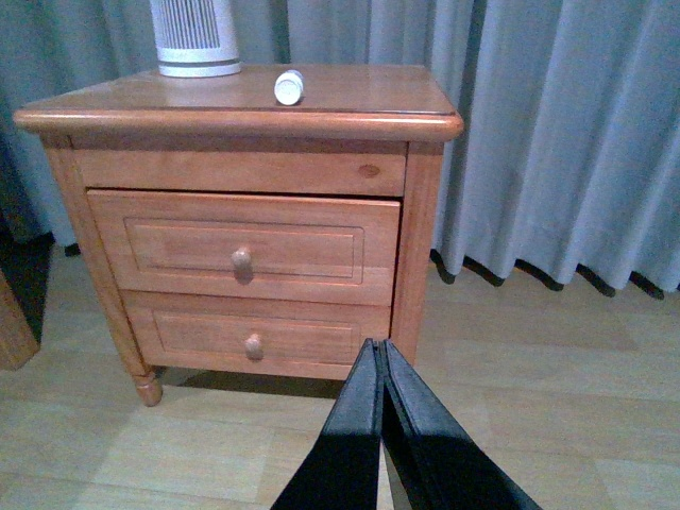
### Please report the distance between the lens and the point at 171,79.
About 62.9 cm

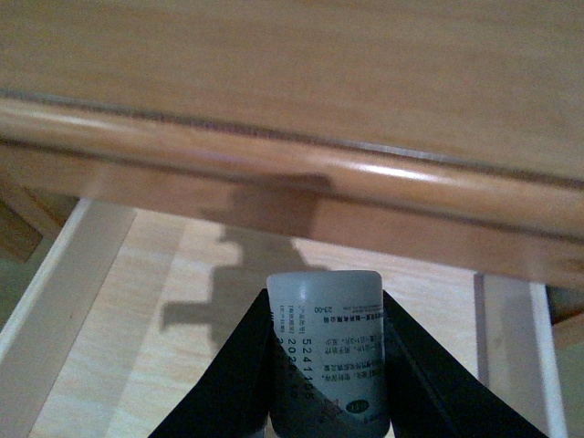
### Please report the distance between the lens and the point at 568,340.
About 25.7 cm

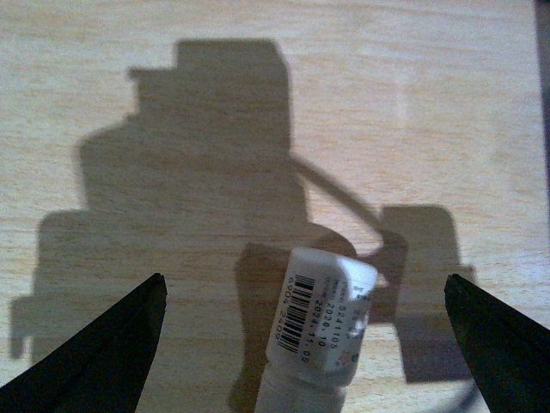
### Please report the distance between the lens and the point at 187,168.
About 13.2 cm

